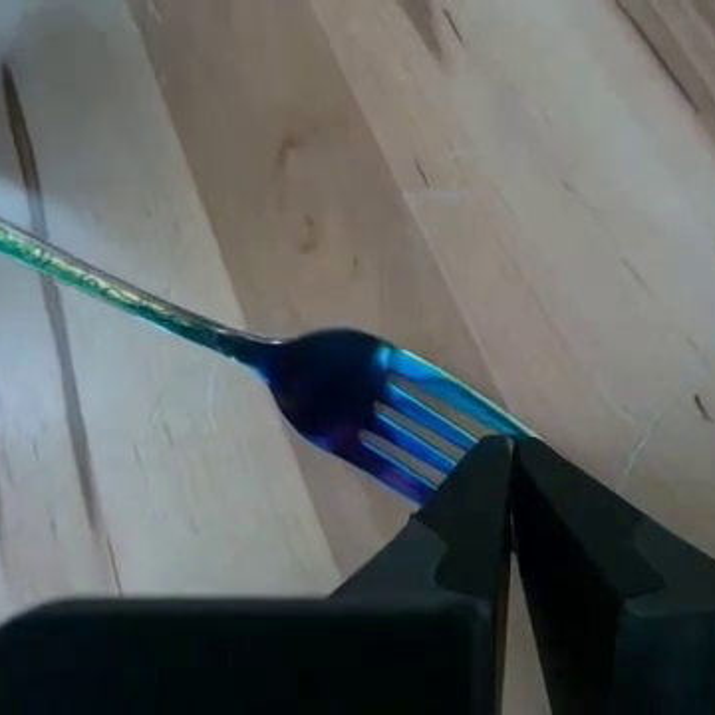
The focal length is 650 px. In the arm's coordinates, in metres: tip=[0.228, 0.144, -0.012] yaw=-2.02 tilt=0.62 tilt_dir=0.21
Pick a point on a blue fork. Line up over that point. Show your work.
Blue fork: pixel (380, 408)
Where the gripper would land: (524, 463)
Offset right in the image ≈ -0.027 m
Offset up in the image ≈ 0.010 m
Image right, in the arm's axes = (cos(yaw), sin(yaw)) = (cos(-2.02), sin(-2.02)) = (-0.434, -0.901)
Image up, in the arm's axes = (-sin(yaw), cos(yaw)) = (0.901, -0.434)
Move = offset right × image right + offset up × image up = -0.027 × (-0.434, -0.901) + 0.010 × (0.901, -0.434) = (0.021, 0.020) m
New position = tip + move = (0.228, 0.144) + (0.021, 0.020) = (0.249, 0.164) m
Length of the move = √(0.021² + 0.020²) = 0.029 m
Lined up already (within 0.02 m)? 0.029 ≥ 0.02, so no
